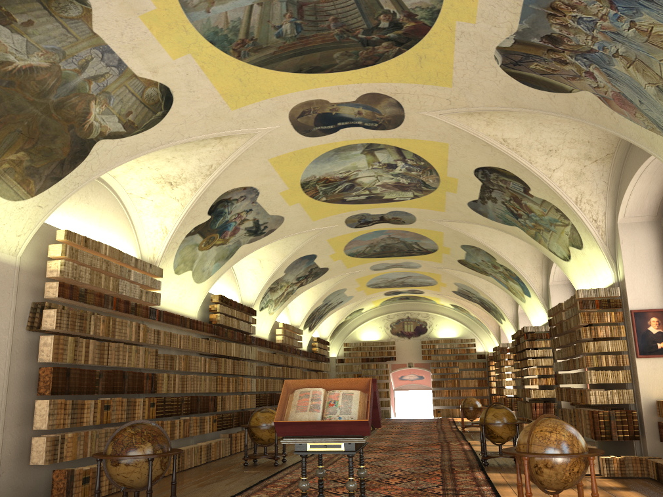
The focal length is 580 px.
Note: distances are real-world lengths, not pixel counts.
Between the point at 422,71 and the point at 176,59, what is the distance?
4.23 meters

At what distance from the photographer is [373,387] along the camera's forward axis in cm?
857

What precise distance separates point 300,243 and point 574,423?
35.2 feet

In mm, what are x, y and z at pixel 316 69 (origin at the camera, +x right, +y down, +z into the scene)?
(-280, -3236, 10624)

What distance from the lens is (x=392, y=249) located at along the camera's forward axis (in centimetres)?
2422

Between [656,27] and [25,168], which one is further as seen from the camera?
[25,168]

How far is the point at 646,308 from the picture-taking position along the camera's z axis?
1220 cm

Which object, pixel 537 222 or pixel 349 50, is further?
pixel 537 222

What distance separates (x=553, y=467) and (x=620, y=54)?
216 inches

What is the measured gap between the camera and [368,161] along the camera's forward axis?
14883mm

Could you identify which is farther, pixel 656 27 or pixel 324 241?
pixel 324 241

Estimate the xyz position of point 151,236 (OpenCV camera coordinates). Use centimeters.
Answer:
(-448, -29, 1449)

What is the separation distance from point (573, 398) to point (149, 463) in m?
9.94

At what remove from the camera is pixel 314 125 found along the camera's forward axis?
12.8 m

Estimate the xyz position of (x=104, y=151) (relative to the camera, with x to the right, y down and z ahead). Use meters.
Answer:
(-4.12, -1.76, 10.60)

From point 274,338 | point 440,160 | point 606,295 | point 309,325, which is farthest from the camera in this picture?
point 309,325

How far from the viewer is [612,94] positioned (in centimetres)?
868

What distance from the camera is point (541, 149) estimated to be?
12285mm

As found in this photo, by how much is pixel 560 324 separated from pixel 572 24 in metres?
8.55

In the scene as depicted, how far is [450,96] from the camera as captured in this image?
36.4 feet

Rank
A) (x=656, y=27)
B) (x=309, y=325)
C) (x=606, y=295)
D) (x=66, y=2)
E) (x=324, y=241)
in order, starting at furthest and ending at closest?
(x=309, y=325)
(x=324, y=241)
(x=606, y=295)
(x=66, y=2)
(x=656, y=27)

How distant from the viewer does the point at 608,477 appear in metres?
11.5

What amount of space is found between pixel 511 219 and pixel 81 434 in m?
11.9
